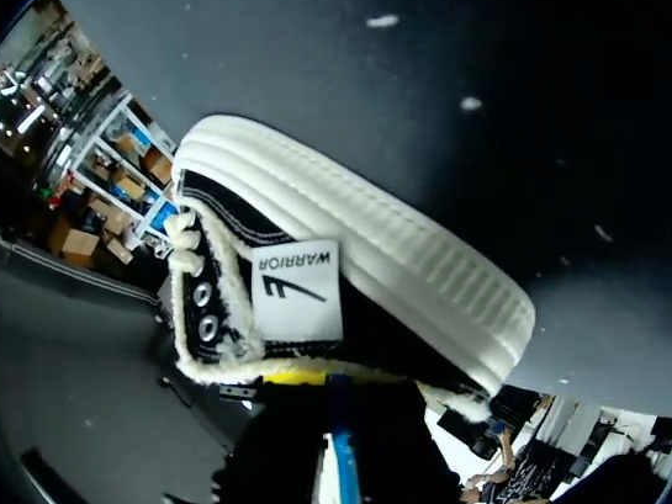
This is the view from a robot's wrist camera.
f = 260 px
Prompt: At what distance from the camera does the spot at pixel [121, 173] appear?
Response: Looks like 180.3 centimeters.

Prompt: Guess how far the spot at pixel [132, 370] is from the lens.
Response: 261.7 centimeters from the camera.

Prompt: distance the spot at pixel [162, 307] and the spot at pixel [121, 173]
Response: My estimate is 273.9 centimeters.

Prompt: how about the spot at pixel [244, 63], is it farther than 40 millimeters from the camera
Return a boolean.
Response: true

